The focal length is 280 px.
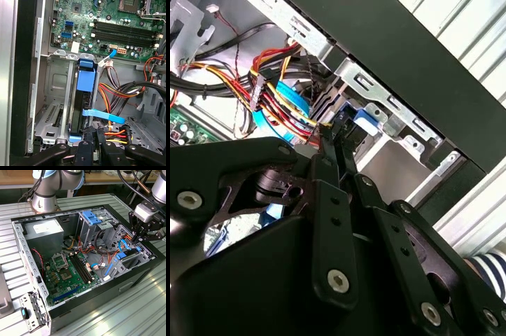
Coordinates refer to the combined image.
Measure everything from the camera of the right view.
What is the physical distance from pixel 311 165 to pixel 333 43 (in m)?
0.079

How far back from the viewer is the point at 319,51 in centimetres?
15.6

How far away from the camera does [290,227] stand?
82mm

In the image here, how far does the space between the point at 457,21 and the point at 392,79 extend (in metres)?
0.217

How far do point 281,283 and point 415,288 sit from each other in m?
0.035

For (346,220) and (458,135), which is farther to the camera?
(458,135)

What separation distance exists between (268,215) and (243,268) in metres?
0.144

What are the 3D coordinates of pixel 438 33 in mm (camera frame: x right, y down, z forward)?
(113, -153, 320)

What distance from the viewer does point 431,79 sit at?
164 millimetres

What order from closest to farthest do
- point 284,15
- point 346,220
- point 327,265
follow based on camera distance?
point 327,265, point 346,220, point 284,15

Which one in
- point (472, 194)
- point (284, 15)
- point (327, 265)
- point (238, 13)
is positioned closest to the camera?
point (327, 265)

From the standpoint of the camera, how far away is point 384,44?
0.505ft

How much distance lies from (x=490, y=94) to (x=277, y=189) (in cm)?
14.2

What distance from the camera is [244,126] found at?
30.7 cm

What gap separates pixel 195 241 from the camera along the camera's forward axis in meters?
0.068

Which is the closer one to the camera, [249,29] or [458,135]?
[458,135]

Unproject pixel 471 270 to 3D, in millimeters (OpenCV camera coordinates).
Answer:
(48, 37, 103)

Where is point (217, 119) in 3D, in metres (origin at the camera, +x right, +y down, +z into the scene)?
(-0.143, -0.058, 0.317)

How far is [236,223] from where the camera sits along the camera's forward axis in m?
0.364

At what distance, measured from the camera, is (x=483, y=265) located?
1.418 feet

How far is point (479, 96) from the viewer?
17.1 centimetres

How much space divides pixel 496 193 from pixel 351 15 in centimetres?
36.1

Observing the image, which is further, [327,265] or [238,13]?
[238,13]
